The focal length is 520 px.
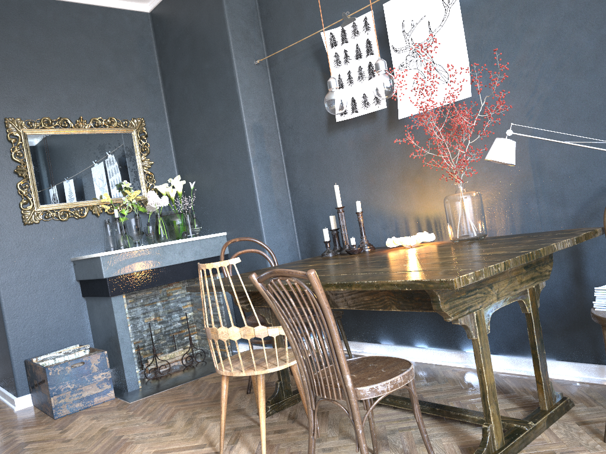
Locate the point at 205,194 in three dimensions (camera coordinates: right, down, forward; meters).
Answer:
(-0.79, -0.33, 4.26)

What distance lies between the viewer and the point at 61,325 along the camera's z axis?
385 centimetres

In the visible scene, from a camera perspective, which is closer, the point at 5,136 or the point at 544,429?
the point at 544,429

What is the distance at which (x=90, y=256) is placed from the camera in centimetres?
359

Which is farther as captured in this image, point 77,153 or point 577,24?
point 77,153

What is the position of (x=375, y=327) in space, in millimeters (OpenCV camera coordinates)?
(476, 608, 3448)

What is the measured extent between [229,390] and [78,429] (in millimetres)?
875

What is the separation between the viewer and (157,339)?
4262 millimetres

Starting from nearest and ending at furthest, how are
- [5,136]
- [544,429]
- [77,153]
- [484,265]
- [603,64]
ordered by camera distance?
[484,265] < [544,429] < [603,64] < [5,136] < [77,153]

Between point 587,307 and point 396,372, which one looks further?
point 587,307

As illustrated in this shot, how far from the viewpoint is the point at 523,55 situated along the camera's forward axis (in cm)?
247

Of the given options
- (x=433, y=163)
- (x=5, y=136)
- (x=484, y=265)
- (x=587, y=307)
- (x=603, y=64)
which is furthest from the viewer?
(x=5, y=136)

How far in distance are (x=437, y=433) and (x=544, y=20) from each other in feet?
6.16

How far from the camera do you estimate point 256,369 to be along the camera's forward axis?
85.5 inches

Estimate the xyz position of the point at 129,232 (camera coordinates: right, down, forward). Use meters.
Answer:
(-1.33, -0.02, 4.04)

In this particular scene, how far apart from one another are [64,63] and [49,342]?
211cm

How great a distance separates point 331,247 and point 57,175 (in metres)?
2.11

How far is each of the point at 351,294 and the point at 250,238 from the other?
1303mm

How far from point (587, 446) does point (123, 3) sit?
442 centimetres

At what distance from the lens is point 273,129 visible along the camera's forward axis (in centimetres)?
387

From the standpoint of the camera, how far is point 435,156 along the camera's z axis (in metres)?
2.91

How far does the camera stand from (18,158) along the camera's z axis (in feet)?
12.2

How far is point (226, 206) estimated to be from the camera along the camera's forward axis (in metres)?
4.04
